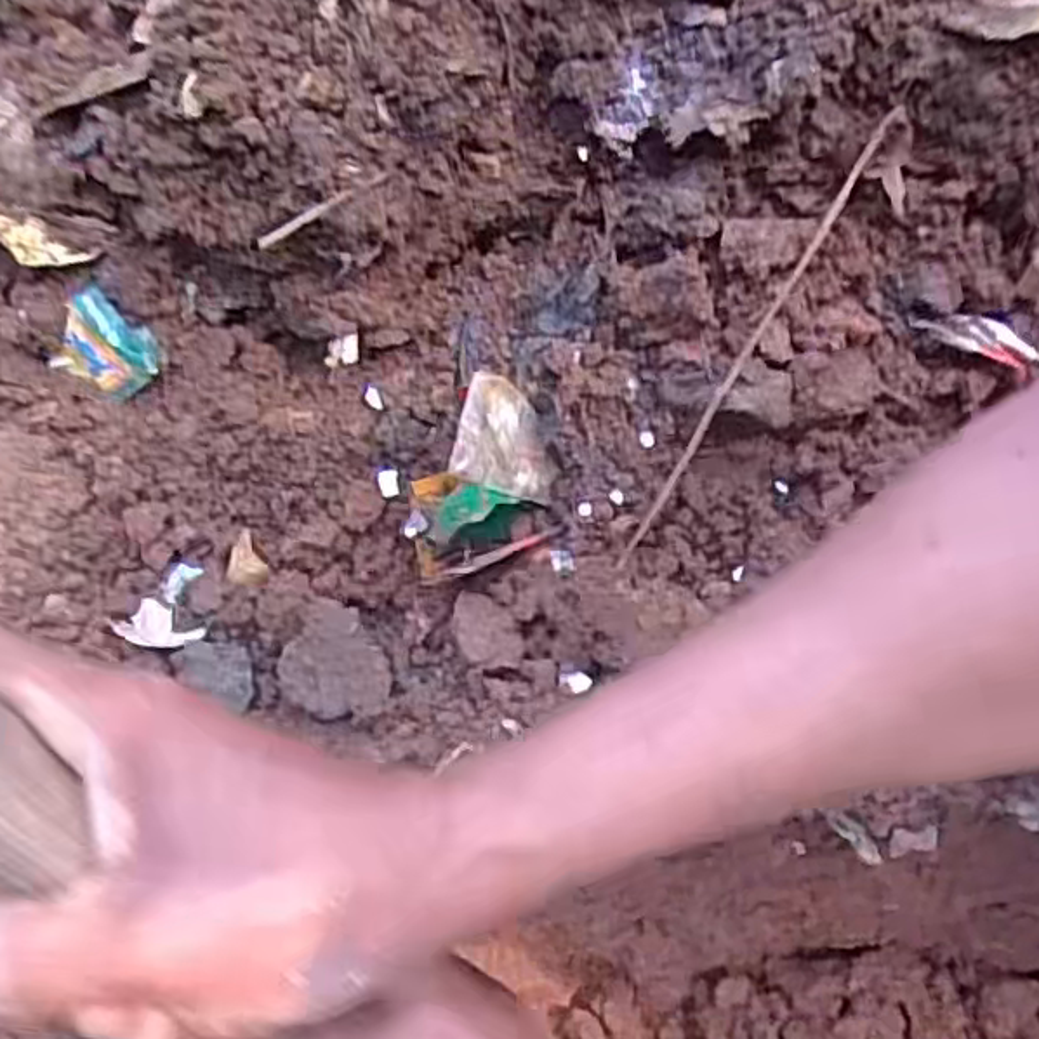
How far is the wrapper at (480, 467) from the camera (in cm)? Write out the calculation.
Opposite edges: (477, 371), (477, 573)
True size ≈ 11.3 cm
Size in the image = 573 − 371 = 202 px
Focal length ≈ 1030 px
Distance = focal length × true size / size in the image = 1030 × 11.3 / 202 = 57.6 cm
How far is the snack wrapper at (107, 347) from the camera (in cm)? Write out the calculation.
Opposite edges: (65, 322), (161, 369)
True size ≈ 6.3 cm
Size in the image = √((161 − 65)² + (369 − 322)²) = 107 px
Distance = focal length × true size / size in the image = 1030 × 6.3 / 107 = 60.6 cm
